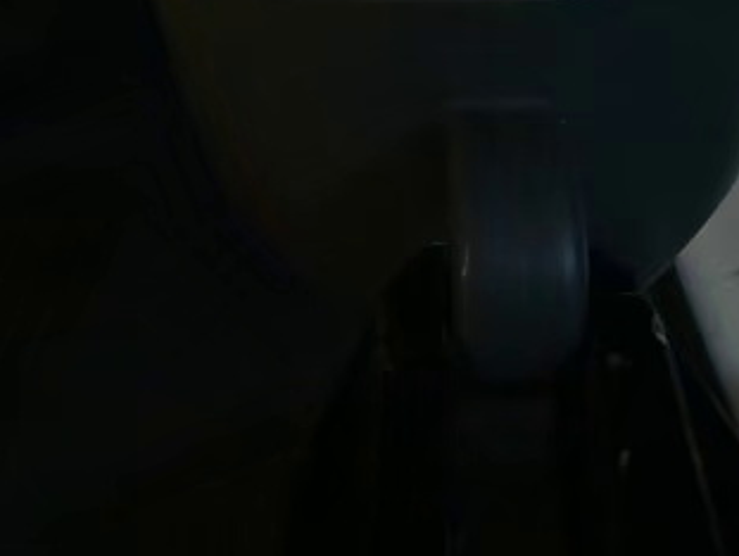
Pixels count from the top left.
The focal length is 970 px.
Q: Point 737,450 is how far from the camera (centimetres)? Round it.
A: around 8 centimetres
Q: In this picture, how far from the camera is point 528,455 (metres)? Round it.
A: around 0.08 metres
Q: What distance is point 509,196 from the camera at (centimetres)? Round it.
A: around 9 centimetres
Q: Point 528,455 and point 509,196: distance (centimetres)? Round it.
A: around 2 centimetres
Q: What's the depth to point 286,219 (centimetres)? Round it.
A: around 13 centimetres
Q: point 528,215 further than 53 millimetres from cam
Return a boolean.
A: true
